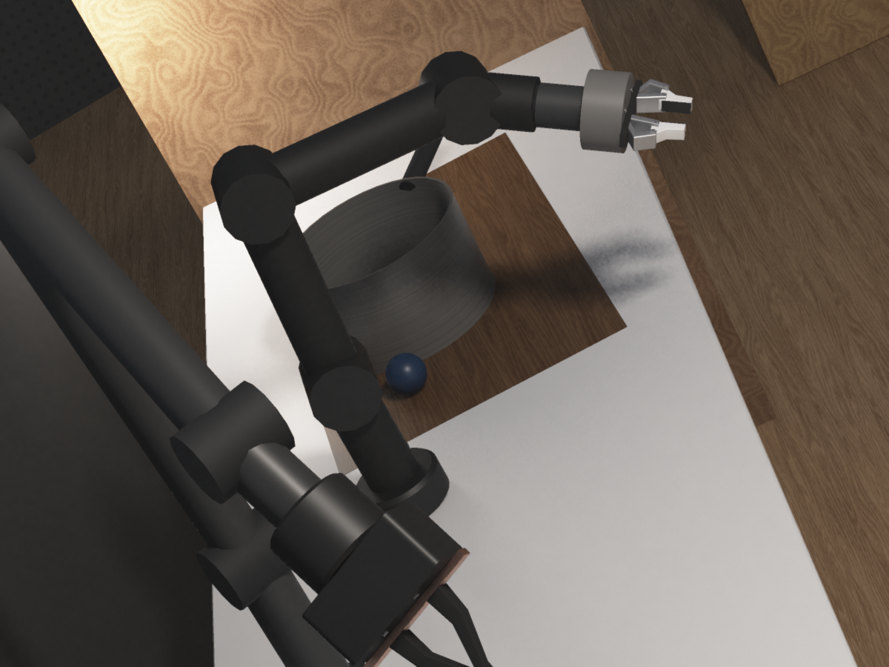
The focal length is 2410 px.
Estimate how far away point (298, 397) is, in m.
2.557
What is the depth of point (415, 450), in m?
2.289
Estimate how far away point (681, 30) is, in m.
4.500
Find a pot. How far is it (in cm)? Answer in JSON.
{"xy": [414, 284], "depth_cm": 246.4}
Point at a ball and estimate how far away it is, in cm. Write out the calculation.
Location: (406, 373)
Edges: (385, 373), (427, 373)
Apparent span = 427 − 385 = 42 px
Real span ≈ 4.2 cm
Distance = focal length × real span / apparent span = 2410 × 4.2 / 42 = 241.0 cm
